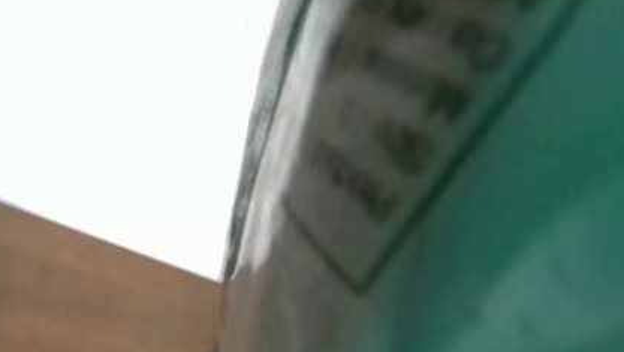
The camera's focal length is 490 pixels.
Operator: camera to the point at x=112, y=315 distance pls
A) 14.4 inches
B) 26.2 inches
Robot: A
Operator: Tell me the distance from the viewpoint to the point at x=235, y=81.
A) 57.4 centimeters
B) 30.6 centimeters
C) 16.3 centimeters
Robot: B
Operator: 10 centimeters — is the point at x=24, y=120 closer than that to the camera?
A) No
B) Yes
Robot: A
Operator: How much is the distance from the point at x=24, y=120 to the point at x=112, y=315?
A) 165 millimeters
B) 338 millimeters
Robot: A
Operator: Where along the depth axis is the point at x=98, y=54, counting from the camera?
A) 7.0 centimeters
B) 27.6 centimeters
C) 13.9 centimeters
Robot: B
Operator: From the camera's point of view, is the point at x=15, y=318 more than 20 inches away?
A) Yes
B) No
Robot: B
